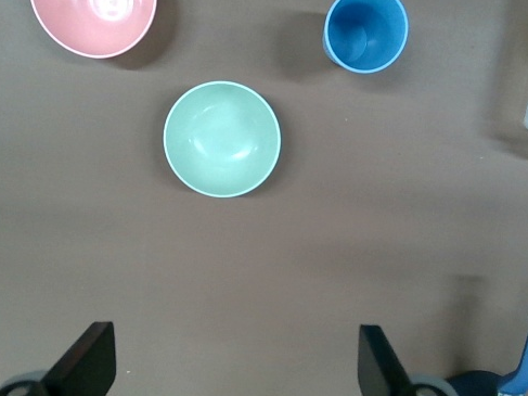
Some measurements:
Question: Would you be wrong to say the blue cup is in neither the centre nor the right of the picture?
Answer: Yes.

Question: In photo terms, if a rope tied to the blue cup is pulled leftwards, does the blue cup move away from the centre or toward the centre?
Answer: Toward the centre.

